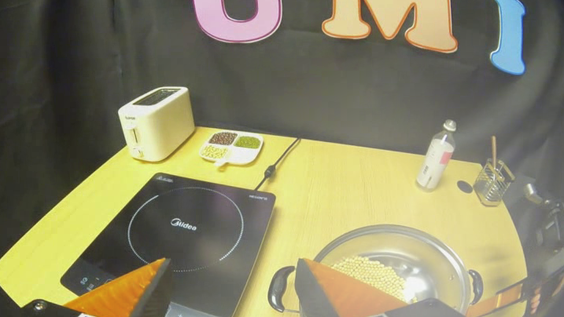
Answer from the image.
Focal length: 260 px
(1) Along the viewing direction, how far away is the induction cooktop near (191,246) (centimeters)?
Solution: 33.4 cm
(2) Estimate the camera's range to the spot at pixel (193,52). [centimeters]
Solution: 61.6 cm
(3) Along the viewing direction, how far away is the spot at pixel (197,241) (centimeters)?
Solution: 34.5 cm
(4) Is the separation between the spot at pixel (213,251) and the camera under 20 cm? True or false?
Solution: false
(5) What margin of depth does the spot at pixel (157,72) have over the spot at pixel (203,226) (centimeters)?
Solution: 29.2 cm
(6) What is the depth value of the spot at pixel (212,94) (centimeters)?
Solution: 68.5 cm
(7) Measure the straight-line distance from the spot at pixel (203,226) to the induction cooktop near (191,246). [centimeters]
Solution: 4.7 cm
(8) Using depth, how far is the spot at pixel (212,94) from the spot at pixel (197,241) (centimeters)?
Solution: 49.8 cm
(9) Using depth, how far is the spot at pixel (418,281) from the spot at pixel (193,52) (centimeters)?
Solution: 78.6 cm
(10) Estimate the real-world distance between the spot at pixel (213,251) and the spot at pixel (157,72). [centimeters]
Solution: 63.6 cm
